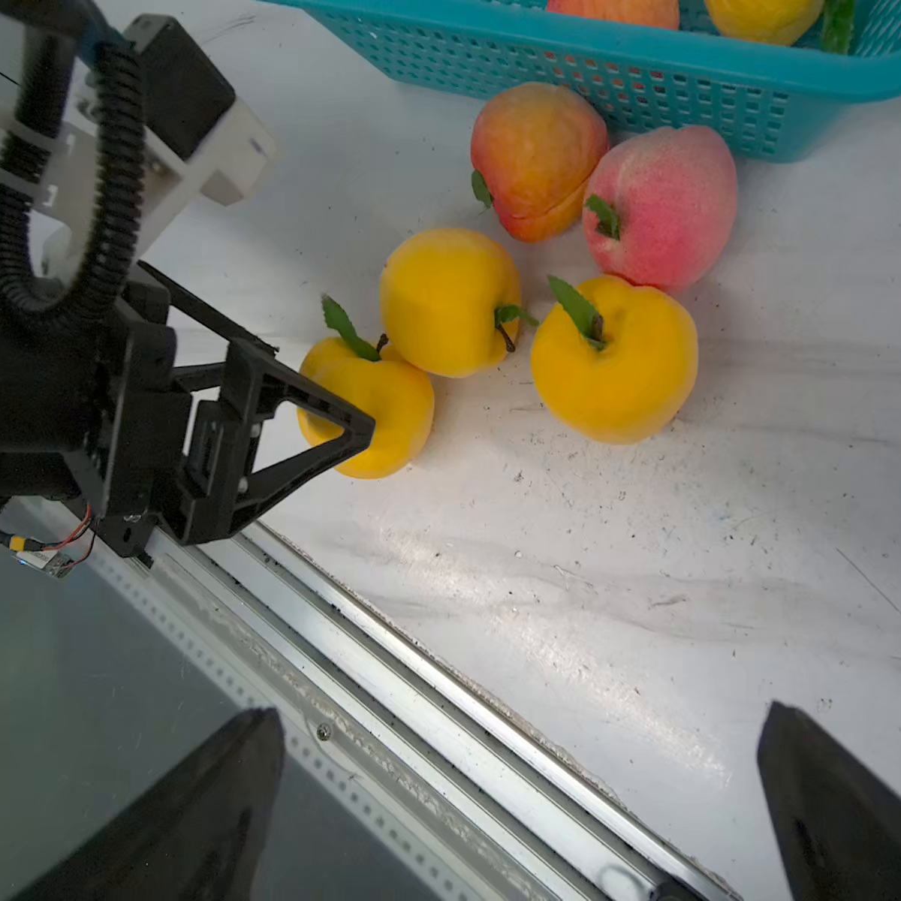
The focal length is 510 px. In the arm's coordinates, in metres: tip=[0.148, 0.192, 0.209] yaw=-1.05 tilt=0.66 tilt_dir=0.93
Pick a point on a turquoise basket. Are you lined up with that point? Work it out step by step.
Turquoise basket: pixel (520, 39)
Where the gripper would land, going straight down: (626, 598)
Gap right in the picture: about -0.028 m
Gap up in the picture: about 0.226 m
Picture right, in the arm's axes = (cos(yaw), sin(yaw)) = (cos(-1.05), sin(-1.05)) = (0.498, -0.867)
Picture up, in the arm's axes = (-sin(yaw), cos(yaw)) = (0.867, 0.498)
Move = gap right * picture right + gap up * picture up = -0.028 * (0.498, -0.867) + 0.226 * (0.867, 0.498) = (0.182, 0.137) m
Target = tip + move = (0.148, 0.192) + (0.182, 0.137) = (0.330, 0.329) m
Distance to move = sqrt(0.182^2 + 0.137^2) = 0.228 m
Lined up (within 0.02 m)? 0.228 >= 0.02, so no
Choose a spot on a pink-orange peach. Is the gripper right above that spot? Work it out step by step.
Pink-orange peach: pixel (540, 136)
Where the gripper would land, going straight down: (626, 598)
Gap right in the picture: about -0.031 m
Gap up in the picture: about 0.216 m
Picture right, in the arm's axes = (cos(yaw), sin(yaw)) = (cos(-1.05), sin(-1.05)) = (0.498, -0.867)
Picture up, in the arm's axes = (-sin(yaw), cos(yaw)) = (0.867, 0.498)
Move = gap right * picture right + gap up * picture up = -0.031 * (0.498, -0.867) + 0.216 * (0.867, 0.498) = (0.172, 0.134) m
Target = tip + move = (0.148, 0.192) + (0.172, 0.134) = (0.320, 0.326) m
Distance to move = sqrt(0.172^2 + 0.134^2) = 0.218 m
Lined up (within 0.02 m)? 0.218 >= 0.02, so no
